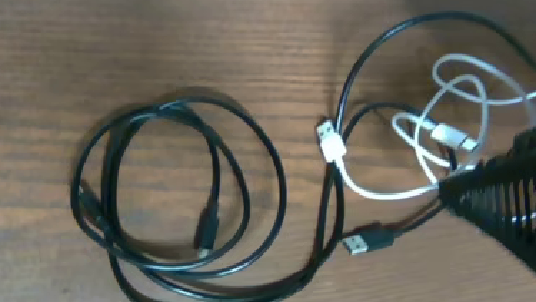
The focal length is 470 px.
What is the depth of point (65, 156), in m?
0.28
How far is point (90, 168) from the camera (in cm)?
28.3
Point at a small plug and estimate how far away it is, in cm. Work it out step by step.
Location: (207, 228)
Edges: (201, 258), (214, 199)
Size in the image = √((214 - 201)² + (258 - 199)²) = 60 px
True size ≈ 3.8 cm
Distance = focal length · true size / size in the image = 470 · 3.8 / 60 = 29.8 cm
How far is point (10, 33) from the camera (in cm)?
28.3
